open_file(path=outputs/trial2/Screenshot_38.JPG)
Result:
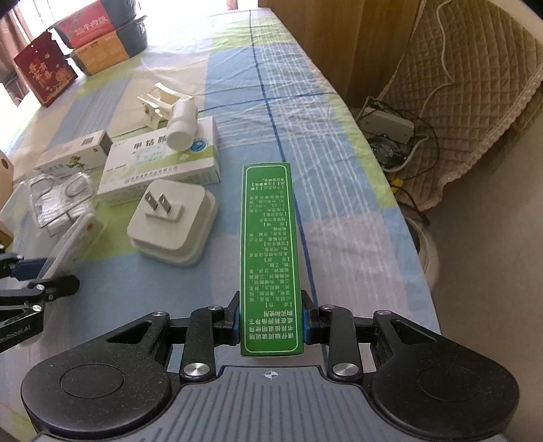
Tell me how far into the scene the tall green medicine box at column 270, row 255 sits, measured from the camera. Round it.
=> The tall green medicine box at column 270, row 255 sits about 12cm away.
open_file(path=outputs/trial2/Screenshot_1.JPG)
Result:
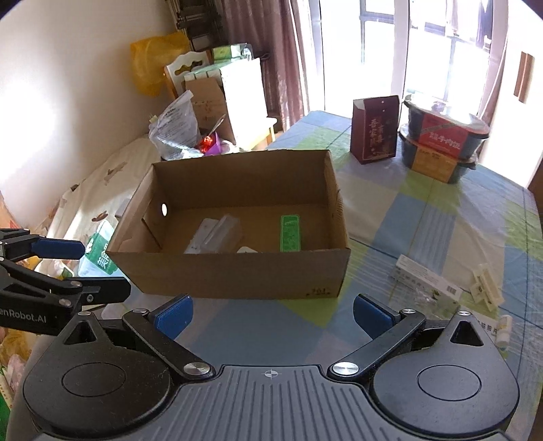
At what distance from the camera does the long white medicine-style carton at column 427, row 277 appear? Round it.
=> About 33cm from the camera.
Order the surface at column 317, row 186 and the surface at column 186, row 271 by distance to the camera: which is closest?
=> Going with the surface at column 186, row 271.
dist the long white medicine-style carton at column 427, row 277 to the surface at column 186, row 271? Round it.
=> About 36cm, straight-line.
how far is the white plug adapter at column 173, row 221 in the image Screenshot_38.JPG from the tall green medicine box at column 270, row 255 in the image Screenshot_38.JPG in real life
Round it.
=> My estimate is 9cm.
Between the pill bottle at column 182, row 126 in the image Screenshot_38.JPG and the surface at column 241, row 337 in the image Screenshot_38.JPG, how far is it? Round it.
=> The distance is about 18cm.
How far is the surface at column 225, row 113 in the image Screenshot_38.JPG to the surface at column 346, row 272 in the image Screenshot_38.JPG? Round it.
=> Looks like 22cm.
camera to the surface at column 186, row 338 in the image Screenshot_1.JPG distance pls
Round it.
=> Approximately 35cm.
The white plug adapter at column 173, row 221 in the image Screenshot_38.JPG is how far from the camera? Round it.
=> Looks like 18cm.
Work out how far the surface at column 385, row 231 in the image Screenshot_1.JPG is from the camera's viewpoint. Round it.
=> Depth: 44cm.
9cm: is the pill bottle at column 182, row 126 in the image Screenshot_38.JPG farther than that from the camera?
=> yes
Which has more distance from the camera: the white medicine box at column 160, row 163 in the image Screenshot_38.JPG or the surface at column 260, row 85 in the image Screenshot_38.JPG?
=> That would be the surface at column 260, row 85 in the image Screenshot_38.JPG.
